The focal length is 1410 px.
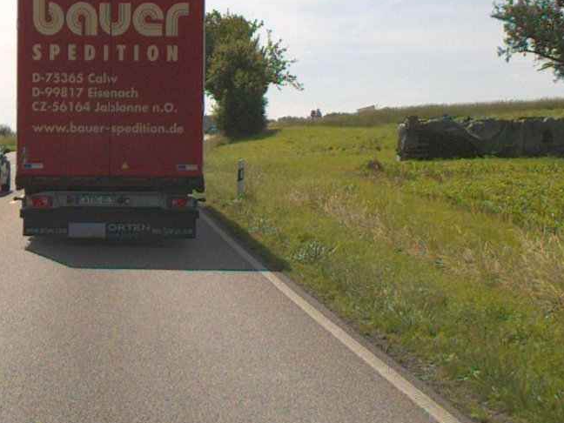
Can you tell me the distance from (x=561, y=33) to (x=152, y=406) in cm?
5185

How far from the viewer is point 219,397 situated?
8.27 m

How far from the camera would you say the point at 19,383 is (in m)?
8.60

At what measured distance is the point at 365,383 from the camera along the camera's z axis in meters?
8.86

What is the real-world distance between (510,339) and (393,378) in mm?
1581

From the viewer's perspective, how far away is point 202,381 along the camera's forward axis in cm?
881

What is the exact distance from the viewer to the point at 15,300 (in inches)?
498

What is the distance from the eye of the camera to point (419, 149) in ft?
193

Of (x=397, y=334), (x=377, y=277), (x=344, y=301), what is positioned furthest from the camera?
(x=377, y=277)

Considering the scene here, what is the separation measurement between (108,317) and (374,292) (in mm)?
2580

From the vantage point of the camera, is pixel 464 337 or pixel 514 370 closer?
pixel 514 370

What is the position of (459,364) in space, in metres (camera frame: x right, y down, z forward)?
(1.14, 0.95, 9.53)

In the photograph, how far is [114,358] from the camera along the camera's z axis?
31.5ft

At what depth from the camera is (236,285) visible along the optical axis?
47.7 feet

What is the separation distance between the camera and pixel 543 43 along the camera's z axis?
5712 cm

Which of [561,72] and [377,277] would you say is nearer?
[377,277]

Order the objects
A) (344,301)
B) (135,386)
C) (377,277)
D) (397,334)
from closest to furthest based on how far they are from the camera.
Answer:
(135,386) < (397,334) < (344,301) < (377,277)

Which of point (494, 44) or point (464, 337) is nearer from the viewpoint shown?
point (464, 337)

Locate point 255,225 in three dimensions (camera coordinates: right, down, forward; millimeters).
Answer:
(-426, 210, 21996)

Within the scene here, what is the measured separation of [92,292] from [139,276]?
1.70m

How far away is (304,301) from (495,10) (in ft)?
150

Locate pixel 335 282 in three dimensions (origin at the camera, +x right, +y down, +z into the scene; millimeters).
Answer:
(521, 670, 14308)

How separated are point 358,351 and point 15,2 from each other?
9441mm
